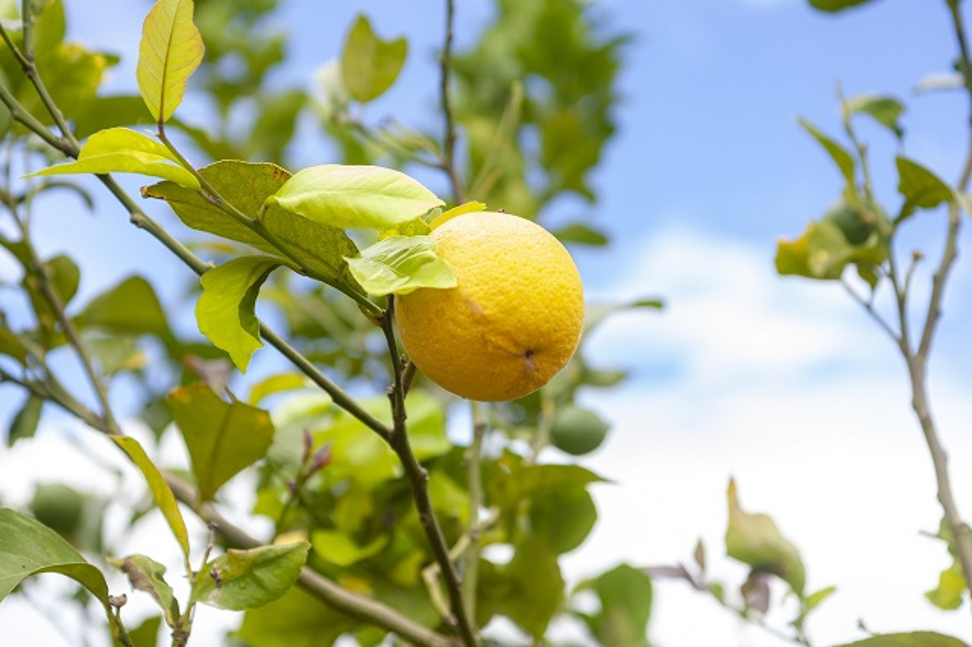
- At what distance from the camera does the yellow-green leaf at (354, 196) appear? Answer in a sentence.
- In camera coordinates, the yellow-green leaf at (354, 196) has a depth of 22 inches.
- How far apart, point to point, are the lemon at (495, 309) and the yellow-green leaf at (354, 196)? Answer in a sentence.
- The lemon at (495, 309) and the yellow-green leaf at (354, 196) sit about 3 inches from each other.
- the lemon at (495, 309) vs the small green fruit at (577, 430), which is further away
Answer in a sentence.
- Of the two, the lemon at (495, 309) and the small green fruit at (577, 430), the farther is the small green fruit.
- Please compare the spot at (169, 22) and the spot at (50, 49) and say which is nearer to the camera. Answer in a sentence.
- For the spot at (169, 22) versus the spot at (50, 49), closer to the camera is the spot at (169, 22).
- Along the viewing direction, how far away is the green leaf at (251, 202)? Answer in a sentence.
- The distance between the camera and the green leaf at (251, 202) comes out to 23 inches.
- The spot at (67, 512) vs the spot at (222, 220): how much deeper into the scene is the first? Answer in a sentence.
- Measured from the camera, the spot at (67, 512) sits behind the spot at (222, 220) by 21 inches.
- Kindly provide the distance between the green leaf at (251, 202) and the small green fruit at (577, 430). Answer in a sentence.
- The actual distance between the green leaf at (251, 202) and the small green fruit at (577, 430) is close to 15 inches.
